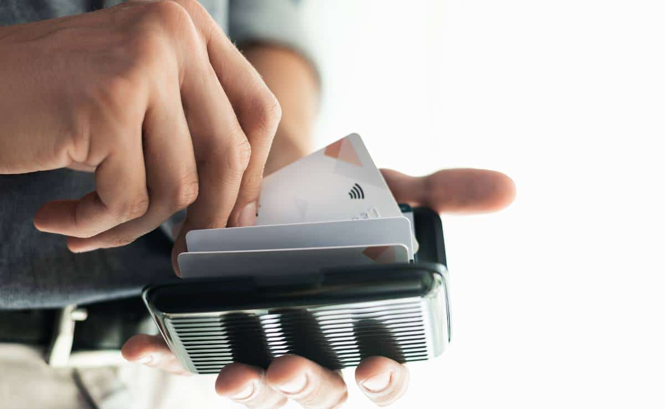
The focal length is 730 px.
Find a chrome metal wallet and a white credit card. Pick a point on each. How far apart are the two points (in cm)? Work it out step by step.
Chrome metal wallet: at (310, 311), depth ≈ 26.7 cm
White credit card: at (287, 260), depth ≈ 26.9 cm
Gap in the image plane ≈ 2.0 cm
Depth gap = 26.9 − 26.7 = 0.2 cm
Straight-line distance = √(gap in the image plane² + depth gap²) = √(2.0² + 0.2²) = 2.0 cm
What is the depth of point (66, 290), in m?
0.364
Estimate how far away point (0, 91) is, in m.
0.248
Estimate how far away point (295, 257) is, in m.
0.267
